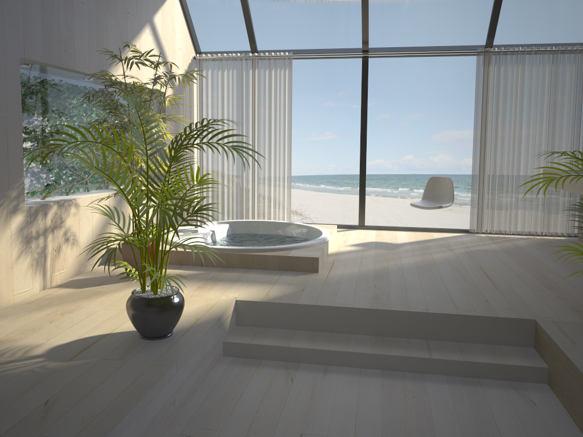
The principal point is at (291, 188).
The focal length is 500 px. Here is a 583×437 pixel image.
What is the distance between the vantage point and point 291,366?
2921 millimetres

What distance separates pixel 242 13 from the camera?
50.6 feet

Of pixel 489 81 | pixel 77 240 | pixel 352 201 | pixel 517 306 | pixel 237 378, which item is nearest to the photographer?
pixel 237 378

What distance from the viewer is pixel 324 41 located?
627 inches

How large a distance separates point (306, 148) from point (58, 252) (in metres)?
12.8

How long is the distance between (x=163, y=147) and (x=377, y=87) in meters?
13.9

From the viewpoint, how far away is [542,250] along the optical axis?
4.97 metres

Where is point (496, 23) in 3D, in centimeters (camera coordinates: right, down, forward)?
(221, -178, 543)

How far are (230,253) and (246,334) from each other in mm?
1063

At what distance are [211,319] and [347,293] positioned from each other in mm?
996

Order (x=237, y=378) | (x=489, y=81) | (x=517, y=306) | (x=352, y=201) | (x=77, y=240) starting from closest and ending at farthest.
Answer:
(x=237, y=378) < (x=517, y=306) < (x=77, y=240) < (x=489, y=81) < (x=352, y=201)

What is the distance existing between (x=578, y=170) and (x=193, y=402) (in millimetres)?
4430

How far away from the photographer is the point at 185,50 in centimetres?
591

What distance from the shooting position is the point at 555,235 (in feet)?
18.4

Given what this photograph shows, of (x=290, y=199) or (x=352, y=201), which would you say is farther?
(x=352, y=201)

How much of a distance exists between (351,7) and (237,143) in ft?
36.9

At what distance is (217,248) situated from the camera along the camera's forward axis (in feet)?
13.7

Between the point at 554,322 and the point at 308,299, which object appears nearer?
the point at 554,322

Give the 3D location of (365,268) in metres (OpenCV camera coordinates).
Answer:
(0.61, 0.66, 4.15)

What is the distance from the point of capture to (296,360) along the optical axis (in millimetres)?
2966

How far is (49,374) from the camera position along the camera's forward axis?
87.0 inches

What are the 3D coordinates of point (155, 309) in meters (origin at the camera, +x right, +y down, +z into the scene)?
(-0.69, 0.61, 2.53)

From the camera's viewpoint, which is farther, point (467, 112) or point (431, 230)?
point (467, 112)
